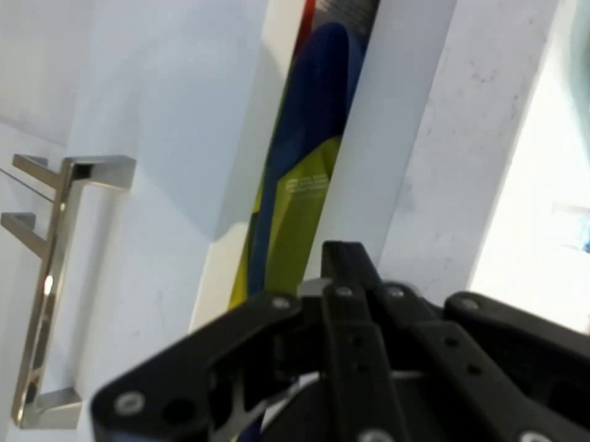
**Question:** For my depth test, please say which of the point at x=45, y=33 and the point at x=531, y=385 is the farther object.
**Answer:** point at x=45, y=33

**Question:** the point at x=334, y=309 further than 24 centimeters from cam
True or false?
**Answer:** false

**Question:** From the viewpoint of this shot, is the point at x=313, y=421 under 20 centimeters away? True or false?
**Answer:** true

**Question:** From the viewpoint of this shot, is the point at x=175, y=369 under 20 centimeters away? True or false?
**Answer:** true

**Question:** Estimate the camera's range to the point at x=310, y=393. [cm] Digits only.
**Answer:** 9.1

**Question:** Estimate how far from the lens the point at x=326, y=335 is. [cm] Digits only.
**Answer:** 10.1

